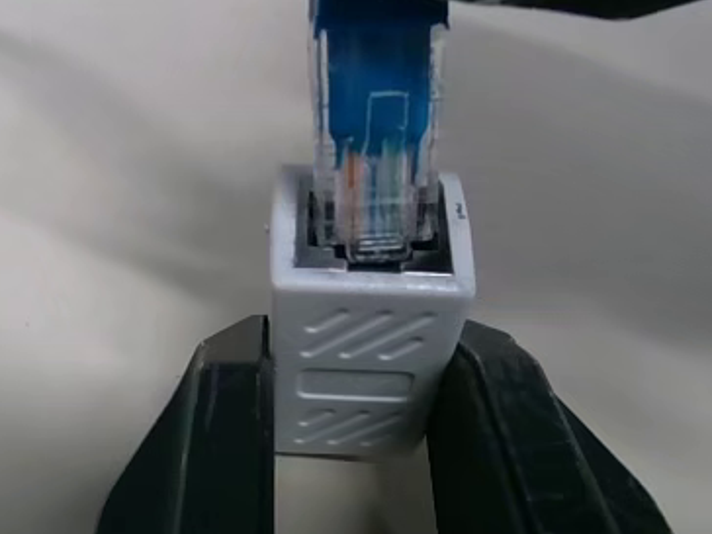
### Say the depth of the tiny white boxy plastic coupler near 368,343. Measure in millimeters.
approx. 84 mm

### Which is further into the scene, the surface at 40,178 or the surface at 415,26?
the surface at 40,178

### Where along the depth axis is the surface at 302,446, counting from the camera? Measure in millimeters.
approx. 97 mm

### So how far away from us is the surface at 372,511 in this picture? Measure in millimeters.
approx. 97 mm

### Of the two, the surface at 124,218 and the surface at 98,57, which one is farther back?
the surface at 98,57

### i need the depth for the surface at 364,253
Measure in millimeters.
approx. 81 mm

